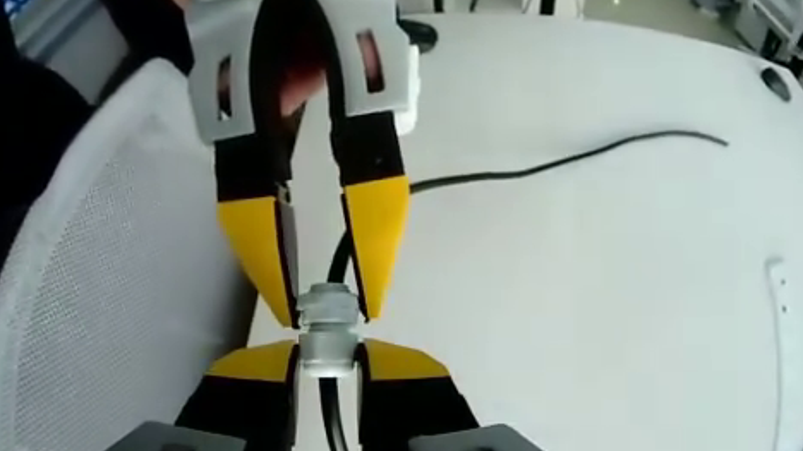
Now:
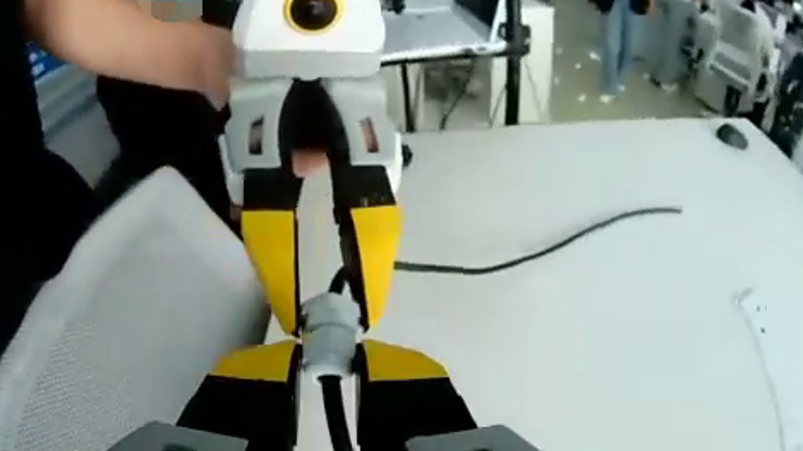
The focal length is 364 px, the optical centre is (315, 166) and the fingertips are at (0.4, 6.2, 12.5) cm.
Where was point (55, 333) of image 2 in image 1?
[45, 262]
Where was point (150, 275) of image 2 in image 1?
[143, 181]
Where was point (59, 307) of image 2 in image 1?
[47, 233]
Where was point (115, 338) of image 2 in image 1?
[110, 258]
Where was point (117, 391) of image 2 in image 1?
[116, 321]
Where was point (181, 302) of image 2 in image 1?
[180, 208]
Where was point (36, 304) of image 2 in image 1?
[23, 233]
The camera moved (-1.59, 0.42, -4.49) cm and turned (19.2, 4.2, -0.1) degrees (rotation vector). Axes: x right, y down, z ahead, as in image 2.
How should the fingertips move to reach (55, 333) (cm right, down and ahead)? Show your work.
Same point in image 1: (45, 262)
Lens distortion: large, but it has little effect on this depth
Corrected for the turn = (45, 262) rotated by (-19.2, -4.2, 0.1) degrees = (-52, 423)
Parallax in x = -52 - 55 = -107 px
Pixels from centre = -52 - 315 = -367 px
Depth = (focal length · move right - pixels from centre · move ahead) / parallax = (364 · (-1.59) - (-367) · (-4.49)) / (-107) = (-578.76 - 1647.83) / (-107) = -2226.59 / (-107) = 20.8 cm
Right of the camera ≈ -20.3 cm
Down from the camera ≈ 13.1 cm
From the fingertips = (right, down, depth) - fingertips = (-20.3, 13.1, 20.8) - (0.4, 6.2, 12.5) = (-20.7, 6.9, 8.3) cm
Between the fingers? no
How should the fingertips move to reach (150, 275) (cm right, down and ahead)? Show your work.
Same point in image 1: (143, 181)
Lens distortion: too large to triangulate
Estimated depth ≈ 30.5 cm
Right of the camera ≈ -15.5 cm
Down from the camera ≈ 10.2 cm
From the fingertips = (right, down, depth) - fingertips = (-15.5, 10.2, 30.5) - (0.4, 6.2, 12.5) = (-15.9, 4.0, 18.0) cm
Between the fingers? no
